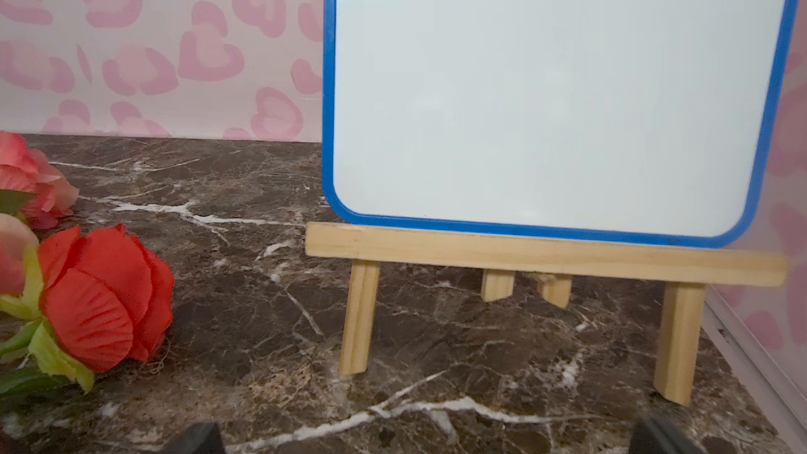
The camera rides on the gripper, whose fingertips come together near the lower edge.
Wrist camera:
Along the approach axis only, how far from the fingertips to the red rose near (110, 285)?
11.3 cm
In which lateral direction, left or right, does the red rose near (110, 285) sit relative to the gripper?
left
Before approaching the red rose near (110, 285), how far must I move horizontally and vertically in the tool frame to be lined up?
left by 16.2 cm, then down by 4.3 cm
